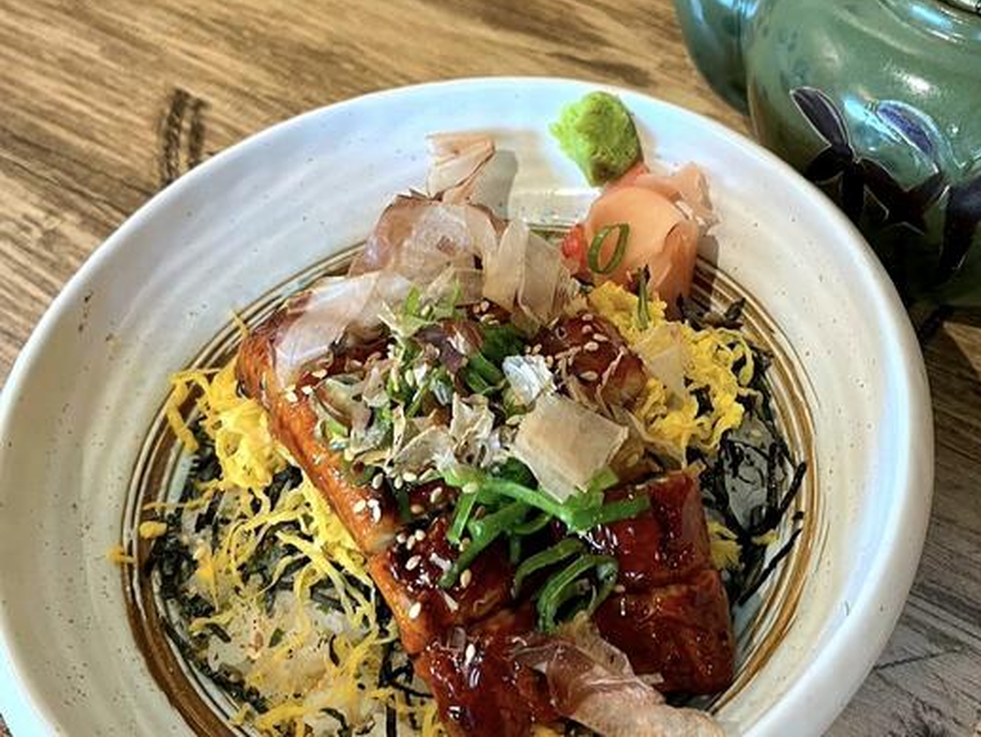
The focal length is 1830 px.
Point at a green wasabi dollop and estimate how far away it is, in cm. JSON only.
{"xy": [599, 137], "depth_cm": 48.8}
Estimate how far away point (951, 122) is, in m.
0.431
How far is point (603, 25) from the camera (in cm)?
59.9
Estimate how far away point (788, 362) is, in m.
0.460
